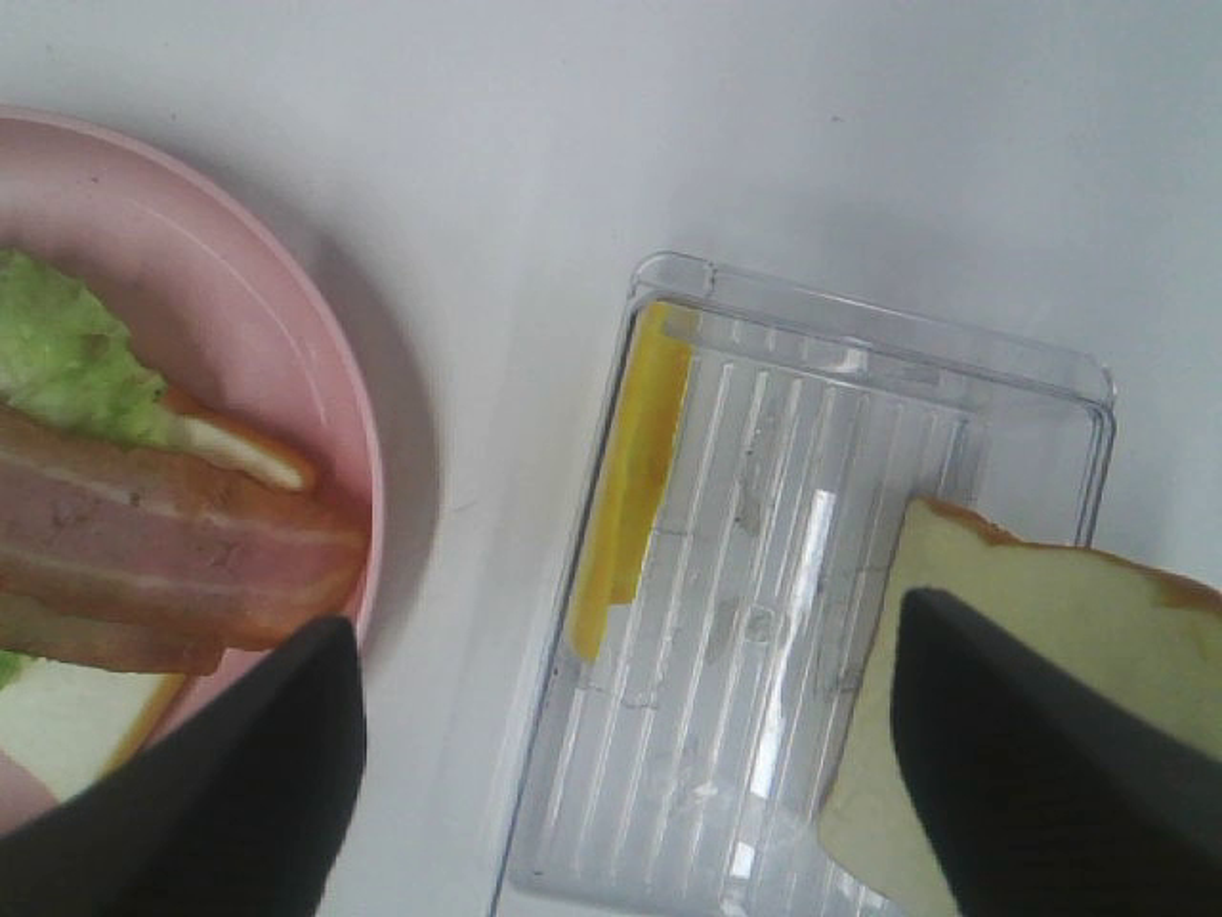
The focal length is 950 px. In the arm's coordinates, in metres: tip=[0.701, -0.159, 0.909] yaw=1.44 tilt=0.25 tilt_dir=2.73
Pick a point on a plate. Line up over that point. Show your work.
Plate: at (222, 314)
Spot straight below the gripper: (559, 454)
Error right in the image: about -0.095 m
Error up in the image: about 0.042 m
Image right, in the arm's axes = (cos(yaw), sin(yaw)) = (cos(1.44), sin(1.44)) = (0.130, 0.991)
Image up, in the arm's axes = (-sin(yaw), cos(yaw)) = (-0.991, 0.130)
Move = error right * image right + error up * image up = -0.095 * (0.130, 0.991) + 0.042 * (-0.991, 0.130) = (-0.054, -0.089) m
New position = tip + move = (0.701, -0.159) + (-0.054, -0.089) = (0.647, -0.248) m
Length of the move = sqrt((-0.054)^2 + (-0.089)^2) = 0.104 m
Lined up to begin with (within 0.02 m)? 0.104 >= 0.02, so no
